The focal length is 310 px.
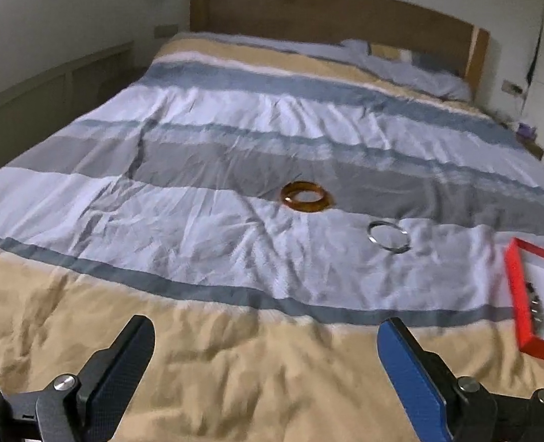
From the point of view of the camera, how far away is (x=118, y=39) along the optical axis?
5.033 feet

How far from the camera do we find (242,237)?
397 millimetres

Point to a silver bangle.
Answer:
[388, 235]

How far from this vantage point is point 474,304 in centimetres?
33.0

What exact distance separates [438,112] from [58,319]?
1.37m

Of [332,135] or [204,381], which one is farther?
[332,135]

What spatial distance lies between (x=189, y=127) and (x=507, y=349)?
72.3cm

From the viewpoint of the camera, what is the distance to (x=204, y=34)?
1.39 metres

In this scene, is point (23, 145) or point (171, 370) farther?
point (23, 145)

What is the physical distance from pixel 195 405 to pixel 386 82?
152.2 centimetres

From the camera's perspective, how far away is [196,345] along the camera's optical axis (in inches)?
10.76

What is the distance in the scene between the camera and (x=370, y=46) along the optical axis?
1506 mm

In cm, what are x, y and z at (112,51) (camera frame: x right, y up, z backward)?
(-96.8, 105.4, -150.9)

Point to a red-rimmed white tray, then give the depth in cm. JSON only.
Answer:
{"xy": [515, 288], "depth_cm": 34.1}

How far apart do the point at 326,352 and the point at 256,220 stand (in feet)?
0.70

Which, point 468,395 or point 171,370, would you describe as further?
point 171,370

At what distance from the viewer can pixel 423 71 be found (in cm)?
139.7

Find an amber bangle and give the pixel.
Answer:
[306, 196]

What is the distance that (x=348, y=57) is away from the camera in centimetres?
137.1

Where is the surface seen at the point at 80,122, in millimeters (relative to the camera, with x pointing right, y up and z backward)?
(-508, 272, -684)
